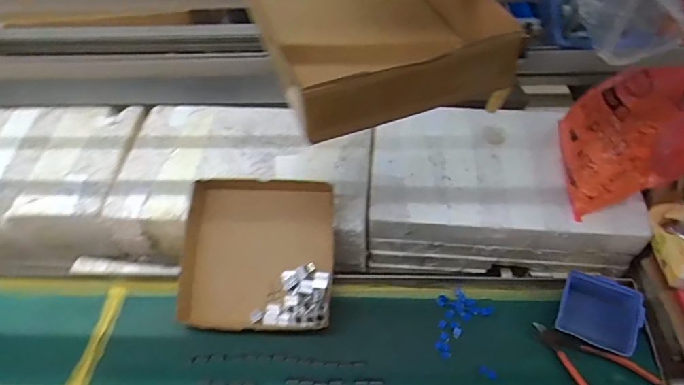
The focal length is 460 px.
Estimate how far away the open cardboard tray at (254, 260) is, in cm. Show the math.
Endpoints: (182, 255), (333, 255)
Real size ≈ 23.9 cm
Size in the image = 333 − 182 = 151 px
Distance from the camera = focal length × real size / size in the image = 460 × 23.9 / 151 = 72.8 cm
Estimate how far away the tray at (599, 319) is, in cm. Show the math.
Endpoints: (560, 298), (643, 326)
Real size ≈ 12.6 cm
Size in the image = √((643 − 560)² + (326 − 298)²) = 88 px
Distance from the camera = focal length × real size / size in the image = 460 × 12.6 / 88 = 65.9 cm
